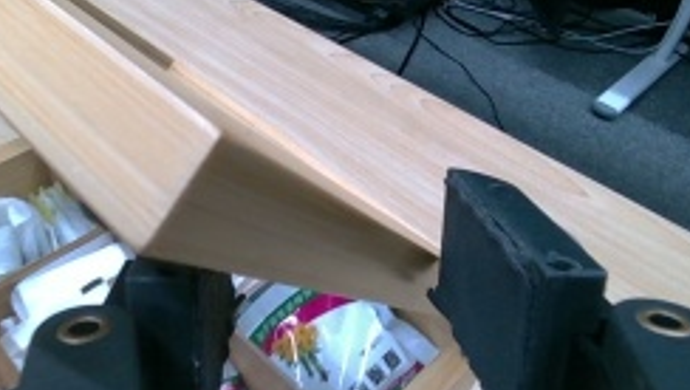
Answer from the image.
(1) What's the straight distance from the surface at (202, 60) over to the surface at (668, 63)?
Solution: ~1.70 meters
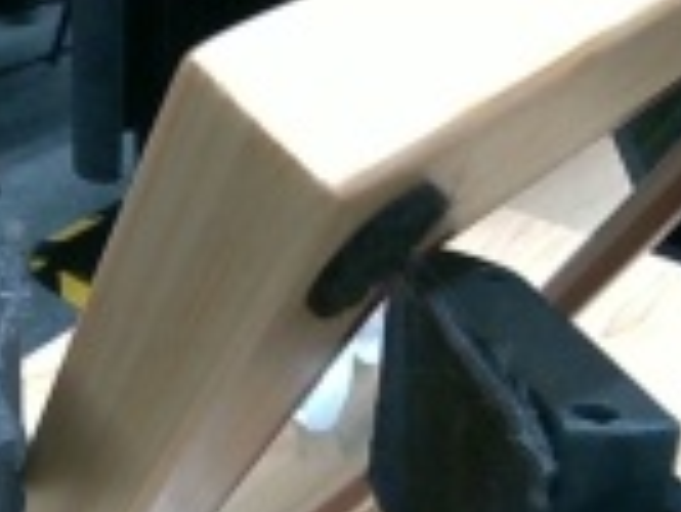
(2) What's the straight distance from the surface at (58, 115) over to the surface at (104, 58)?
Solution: ~0.78 meters
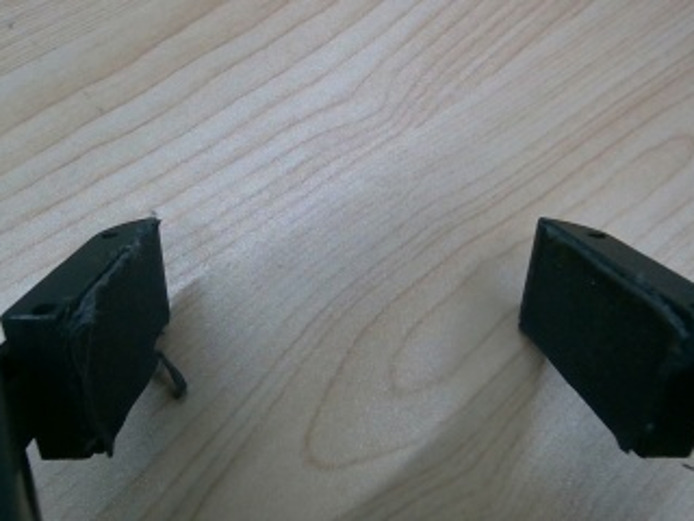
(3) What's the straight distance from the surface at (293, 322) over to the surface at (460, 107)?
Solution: ~0.07 meters
